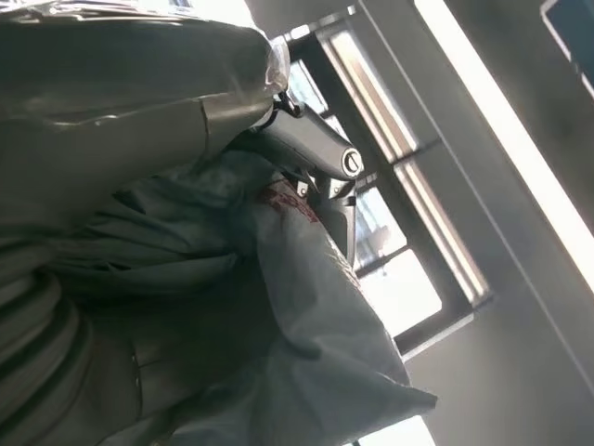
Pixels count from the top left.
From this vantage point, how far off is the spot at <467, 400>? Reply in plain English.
The spot at <467, 400> sits about 1.97 meters away.
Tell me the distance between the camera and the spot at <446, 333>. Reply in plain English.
It's 2.01 meters away.
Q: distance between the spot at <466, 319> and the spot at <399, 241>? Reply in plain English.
approx 0.52 meters
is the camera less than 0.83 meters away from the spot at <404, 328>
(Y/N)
N
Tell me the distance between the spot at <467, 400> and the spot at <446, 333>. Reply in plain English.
About 0.35 meters.
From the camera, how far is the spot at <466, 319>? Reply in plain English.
2.00 meters, roughly.
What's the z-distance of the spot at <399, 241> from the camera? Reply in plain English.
It's about 2.10 meters away.
